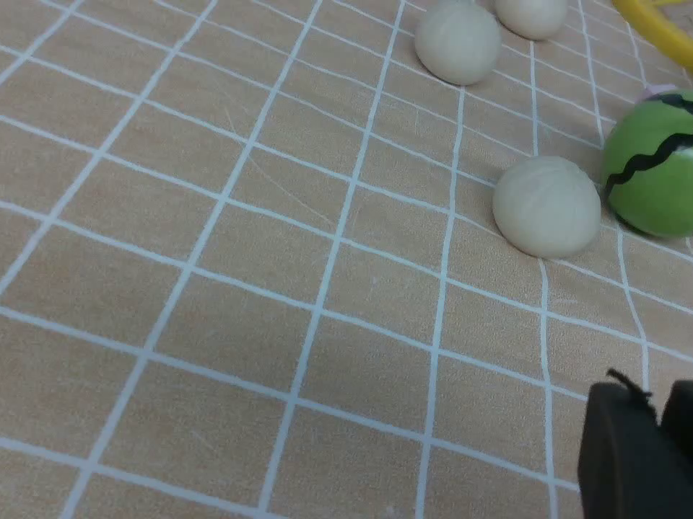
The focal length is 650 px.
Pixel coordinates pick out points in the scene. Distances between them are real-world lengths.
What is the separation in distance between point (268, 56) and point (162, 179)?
0.367 feet

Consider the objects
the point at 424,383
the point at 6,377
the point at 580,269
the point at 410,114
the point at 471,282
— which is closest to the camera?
the point at 6,377

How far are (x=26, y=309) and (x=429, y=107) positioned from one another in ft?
0.754

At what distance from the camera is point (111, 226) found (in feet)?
0.780

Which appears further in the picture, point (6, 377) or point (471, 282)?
point (471, 282)

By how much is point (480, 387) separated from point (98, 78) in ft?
0.669

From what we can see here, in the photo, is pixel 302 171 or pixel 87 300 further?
pixel 302 171

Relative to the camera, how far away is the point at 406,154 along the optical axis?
1.058 ft

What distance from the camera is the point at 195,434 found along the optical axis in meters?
0.198

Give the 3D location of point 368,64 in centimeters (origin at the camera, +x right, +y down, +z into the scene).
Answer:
(1.2, -10.9, 36.6)

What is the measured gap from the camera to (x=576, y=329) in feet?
0.916

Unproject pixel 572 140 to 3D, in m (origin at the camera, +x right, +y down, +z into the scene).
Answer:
(0.137, -0.073, 0.389)

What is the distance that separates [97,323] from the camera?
21.2 cm

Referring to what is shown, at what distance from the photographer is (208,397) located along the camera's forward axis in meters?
0.206

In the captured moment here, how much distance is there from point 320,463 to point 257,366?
1.52 inches

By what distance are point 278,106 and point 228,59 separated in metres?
0.037

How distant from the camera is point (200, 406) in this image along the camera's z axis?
8.01 inches

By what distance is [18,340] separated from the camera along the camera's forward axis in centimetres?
20.1

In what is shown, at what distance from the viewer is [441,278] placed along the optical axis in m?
0.273

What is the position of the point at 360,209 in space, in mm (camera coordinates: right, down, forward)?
(6, -22, 286)

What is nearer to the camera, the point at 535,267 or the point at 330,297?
the point at 330,297

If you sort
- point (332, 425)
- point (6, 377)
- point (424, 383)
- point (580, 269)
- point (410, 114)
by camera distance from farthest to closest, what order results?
1. point (410, 114)
2. point (580, 269)
3. point (424, 383)
4. point (332, 425)
5. point (6, 377)

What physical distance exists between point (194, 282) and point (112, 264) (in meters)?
0.027
